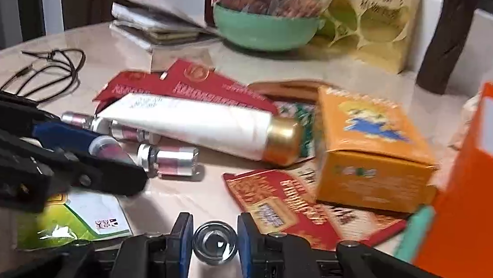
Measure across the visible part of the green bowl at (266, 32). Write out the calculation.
Physical span ≈ 15.3 cm
Edge pixels: (215, 24), (312, 37)
Apparent span = √((312 − 215)² + (37 − 24)²) = 98 px
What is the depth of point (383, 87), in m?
0.435
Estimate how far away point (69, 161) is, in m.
0.134
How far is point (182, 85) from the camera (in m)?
0.311
